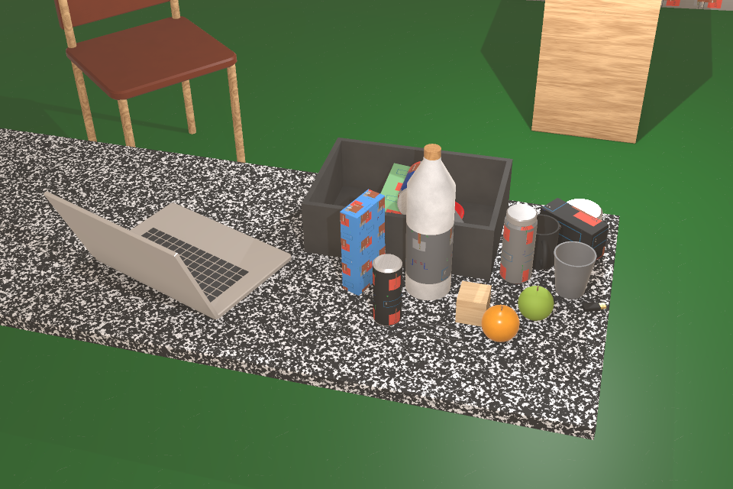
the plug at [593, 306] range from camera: 1.78 metres
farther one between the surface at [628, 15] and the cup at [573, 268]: the surface at [628, 15]
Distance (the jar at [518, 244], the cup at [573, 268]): 0.11 metres
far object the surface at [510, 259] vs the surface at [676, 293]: the surface at [676, 293]
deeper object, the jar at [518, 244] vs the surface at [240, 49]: the surface at [240, 49]
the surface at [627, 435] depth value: 2.37 metres
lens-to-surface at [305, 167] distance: 3.38 metres
